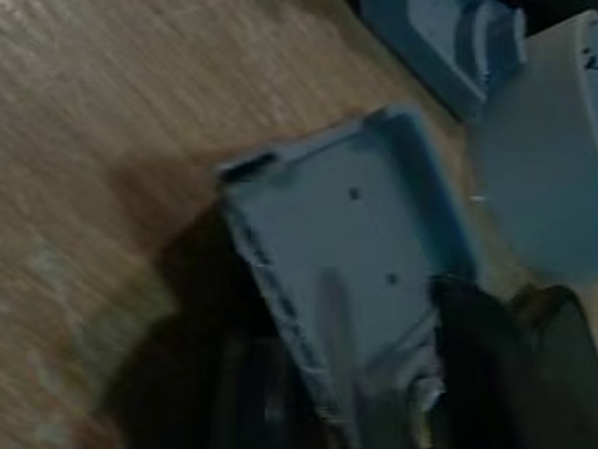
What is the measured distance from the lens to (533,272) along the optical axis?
23.0 centimetres

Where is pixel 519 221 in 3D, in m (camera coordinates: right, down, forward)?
(0.068, -0.001, 0.217)

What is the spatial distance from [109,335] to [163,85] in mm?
43

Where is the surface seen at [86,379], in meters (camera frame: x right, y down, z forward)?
(-0.028, 0.020, 0.092)

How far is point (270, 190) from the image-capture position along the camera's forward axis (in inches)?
4.69

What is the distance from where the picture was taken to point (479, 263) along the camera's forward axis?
163 mm

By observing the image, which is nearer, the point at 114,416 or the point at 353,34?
the point at 114,416

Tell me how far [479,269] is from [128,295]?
0.092m

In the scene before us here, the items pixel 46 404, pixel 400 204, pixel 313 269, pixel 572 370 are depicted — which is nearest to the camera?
pixel 46 404

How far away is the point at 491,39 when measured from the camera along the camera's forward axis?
0.214 m

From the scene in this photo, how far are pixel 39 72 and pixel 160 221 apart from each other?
2.7cm

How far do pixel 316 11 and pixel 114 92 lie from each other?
0.210 feet

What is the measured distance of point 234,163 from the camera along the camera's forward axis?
0.365ft

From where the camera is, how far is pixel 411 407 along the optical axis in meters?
0.123

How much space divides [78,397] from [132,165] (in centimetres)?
3.4

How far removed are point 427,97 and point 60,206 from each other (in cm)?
12.0

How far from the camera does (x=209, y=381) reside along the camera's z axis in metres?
0.097

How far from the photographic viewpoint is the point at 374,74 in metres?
0.167

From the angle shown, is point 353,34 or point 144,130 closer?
point 144,130

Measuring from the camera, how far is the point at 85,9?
106 mm

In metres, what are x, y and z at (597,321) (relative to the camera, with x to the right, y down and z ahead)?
(0.108, 0.035, 0.255)

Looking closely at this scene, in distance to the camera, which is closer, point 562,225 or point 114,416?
point 114,416

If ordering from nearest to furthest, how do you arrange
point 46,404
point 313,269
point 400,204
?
point 46,404 < point 313,269 < point 400,204
